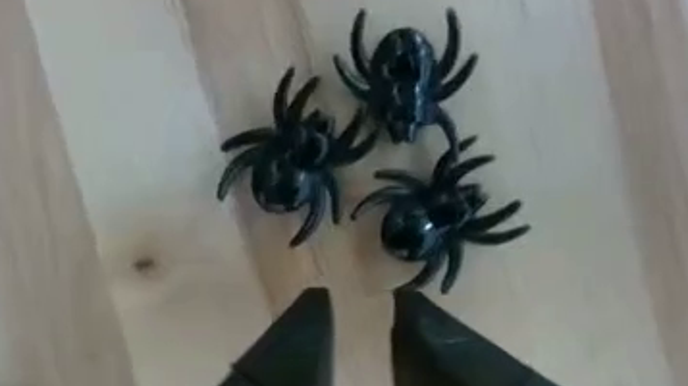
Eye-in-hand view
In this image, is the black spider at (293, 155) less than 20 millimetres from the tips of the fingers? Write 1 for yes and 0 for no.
0
